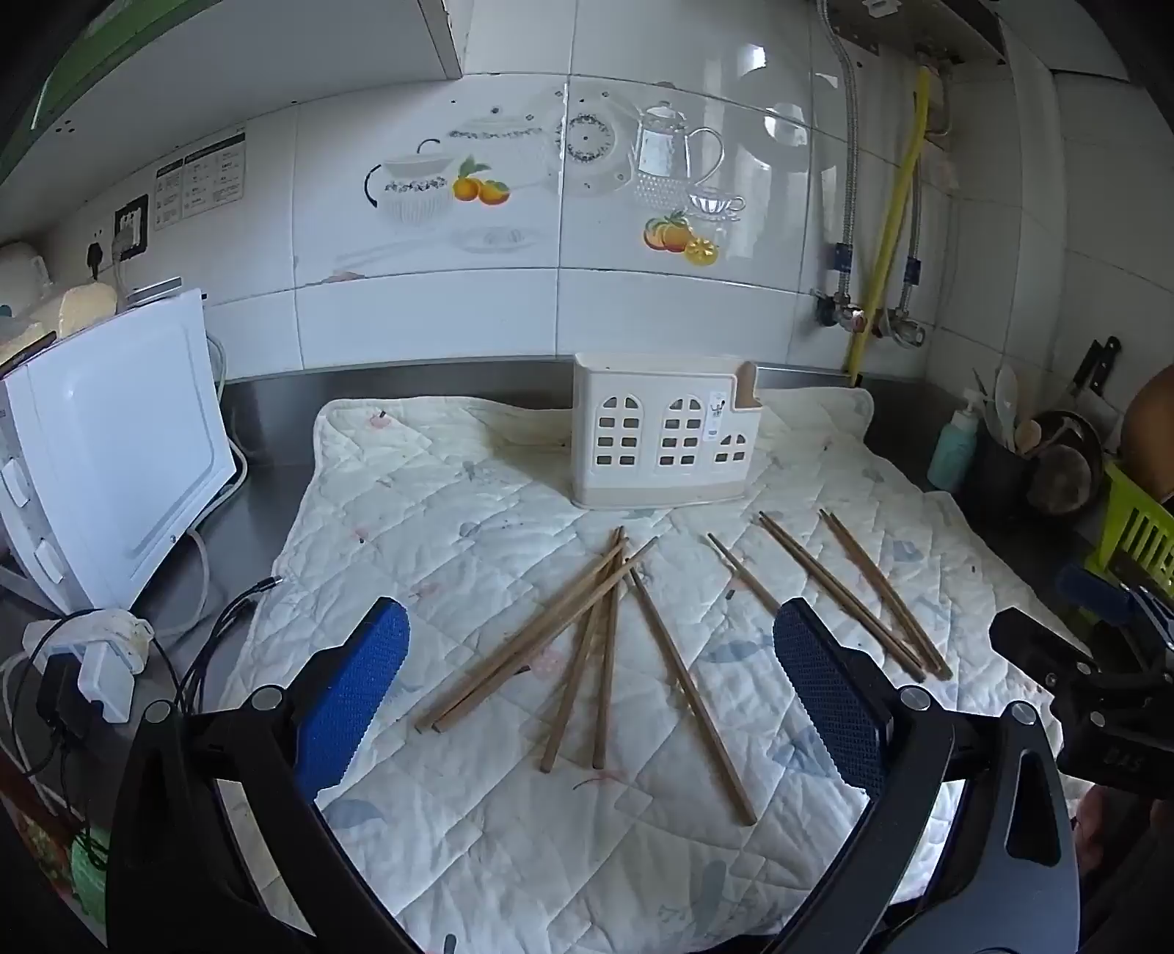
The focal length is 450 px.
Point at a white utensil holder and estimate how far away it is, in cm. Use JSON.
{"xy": [662, 432], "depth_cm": 42.2}
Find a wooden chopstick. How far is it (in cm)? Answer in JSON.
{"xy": [658, 627], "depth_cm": 31.2}
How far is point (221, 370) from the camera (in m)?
0.450
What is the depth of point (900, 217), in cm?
44.3
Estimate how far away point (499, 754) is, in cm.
21.9
